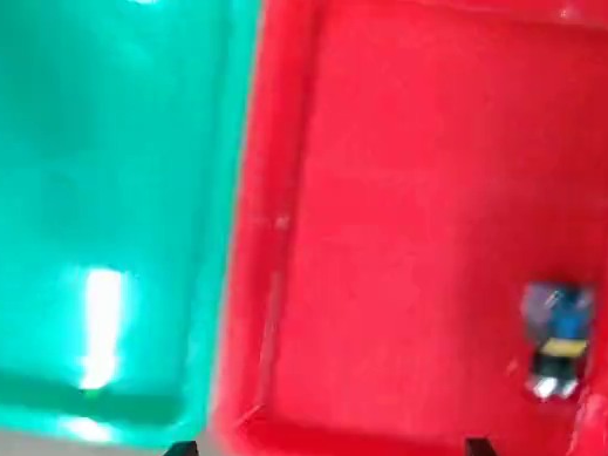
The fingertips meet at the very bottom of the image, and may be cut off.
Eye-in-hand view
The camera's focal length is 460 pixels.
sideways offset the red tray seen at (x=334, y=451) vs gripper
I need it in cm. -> left 0.9
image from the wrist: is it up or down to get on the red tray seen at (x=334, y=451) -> down
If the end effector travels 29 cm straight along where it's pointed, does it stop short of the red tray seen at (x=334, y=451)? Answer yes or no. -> no
